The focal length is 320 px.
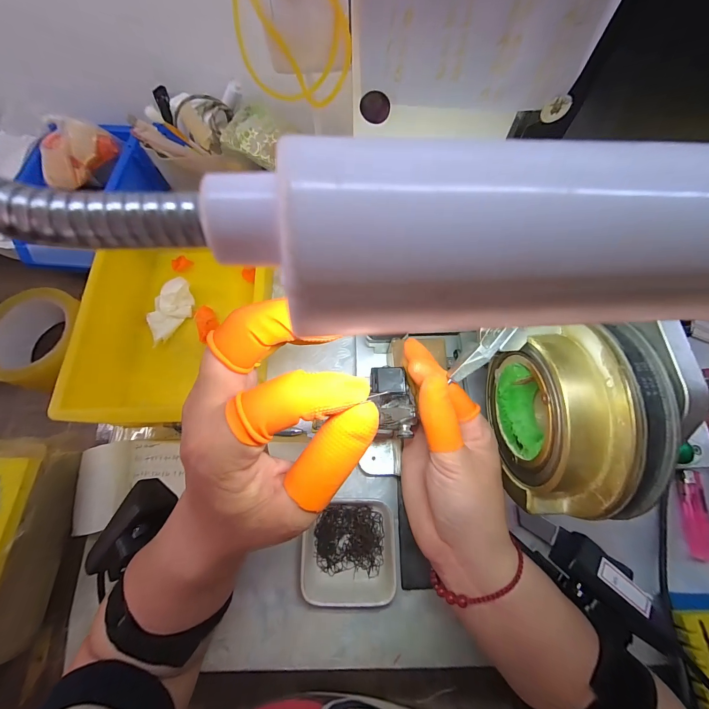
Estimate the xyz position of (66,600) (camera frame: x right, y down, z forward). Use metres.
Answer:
(-0.259, 0.222, 0.286)

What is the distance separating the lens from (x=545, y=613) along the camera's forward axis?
18.3 cm

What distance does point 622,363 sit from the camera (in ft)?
0.483

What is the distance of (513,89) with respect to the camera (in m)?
0.115

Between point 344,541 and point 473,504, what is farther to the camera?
point 344,541

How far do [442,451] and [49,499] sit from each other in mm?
342

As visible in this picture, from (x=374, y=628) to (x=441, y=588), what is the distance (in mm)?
137

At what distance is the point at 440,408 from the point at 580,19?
16.0 cm

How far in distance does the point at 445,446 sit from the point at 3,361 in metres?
0.453

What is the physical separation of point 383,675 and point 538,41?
0.412 m

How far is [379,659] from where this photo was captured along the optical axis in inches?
10.78

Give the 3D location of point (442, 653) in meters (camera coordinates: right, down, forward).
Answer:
(0.075, 0.254, 0.270)

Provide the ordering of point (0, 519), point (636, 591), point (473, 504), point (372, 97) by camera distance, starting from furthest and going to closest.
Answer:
1. point (0, 519)
2. point (636, 591)
3. point (473, 504)
4. point (372, 97)

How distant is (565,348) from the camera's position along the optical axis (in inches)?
6.75

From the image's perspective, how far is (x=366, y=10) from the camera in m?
0.098

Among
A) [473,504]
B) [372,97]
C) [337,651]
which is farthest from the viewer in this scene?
[337,651]

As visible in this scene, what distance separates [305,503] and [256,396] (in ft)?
0.149

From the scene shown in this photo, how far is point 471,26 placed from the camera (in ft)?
0.330

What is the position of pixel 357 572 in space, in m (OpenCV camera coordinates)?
(0.002, 0.197, 0.287)

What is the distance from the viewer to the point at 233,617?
0.926ft

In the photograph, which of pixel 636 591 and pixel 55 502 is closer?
pixel 636 591

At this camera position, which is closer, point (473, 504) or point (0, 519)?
point (473, 504)

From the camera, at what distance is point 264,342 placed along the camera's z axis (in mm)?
114
